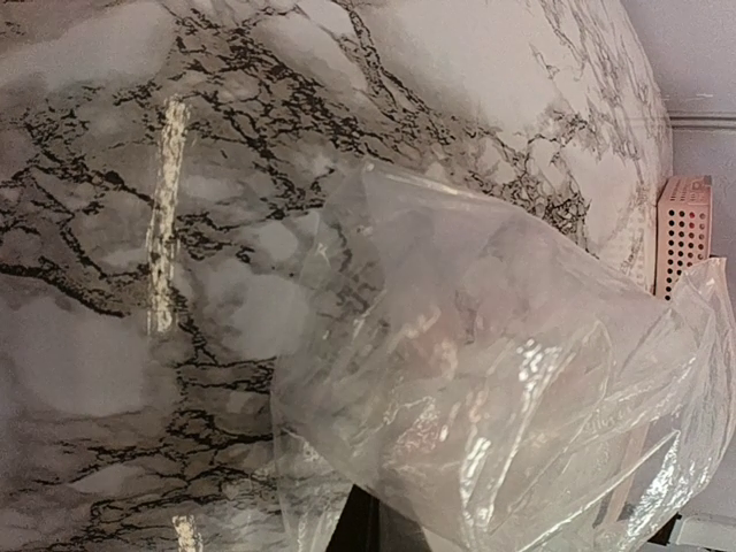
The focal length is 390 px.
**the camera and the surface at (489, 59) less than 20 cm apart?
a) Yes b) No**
a)

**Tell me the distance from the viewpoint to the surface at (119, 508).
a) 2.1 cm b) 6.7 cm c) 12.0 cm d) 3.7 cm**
b)

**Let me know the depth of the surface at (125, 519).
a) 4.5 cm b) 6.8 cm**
b)

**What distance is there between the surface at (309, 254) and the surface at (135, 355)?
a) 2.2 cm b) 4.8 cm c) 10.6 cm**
b)

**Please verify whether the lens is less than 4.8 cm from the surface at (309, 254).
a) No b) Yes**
a)

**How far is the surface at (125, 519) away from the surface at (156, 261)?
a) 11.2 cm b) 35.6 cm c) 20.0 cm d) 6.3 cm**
d)

